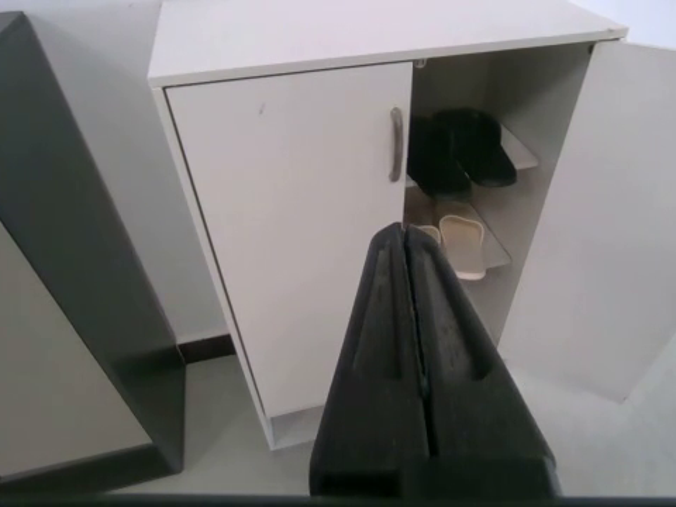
depth of the point at (159, 433)
No need to be exact. Tell me briefly.
The camera is 901 millimetres from the point at (159, 433).
how far away is the point at (231, 38) from the camera in this shot
No need to be exact. Tell me briefly.
Somewhere near 529 millimetres.
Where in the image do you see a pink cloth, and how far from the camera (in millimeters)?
There isn't a pink cloth in this view.
Which is at less depth: the slippers located at (459, 241) or the point at (44, 96)? Tell me briefly.
The point at (44, 96) is the nearer one.
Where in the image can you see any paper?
This photo doesn't show any paper.
